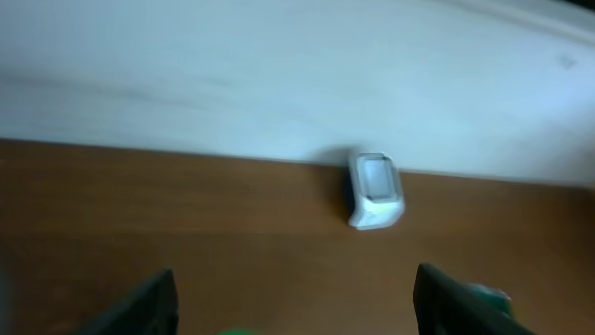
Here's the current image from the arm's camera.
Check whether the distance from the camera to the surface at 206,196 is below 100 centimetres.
yes
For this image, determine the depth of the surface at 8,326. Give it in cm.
I'd estimate 39.3 centimetres.
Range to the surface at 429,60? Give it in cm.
About 49.9 centimetres.
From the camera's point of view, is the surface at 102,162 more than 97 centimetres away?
no
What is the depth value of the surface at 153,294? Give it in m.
About 0.080 metres from the camera.
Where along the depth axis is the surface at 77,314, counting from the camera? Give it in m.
The camera is 0.420 metres from the surface at 77,314.
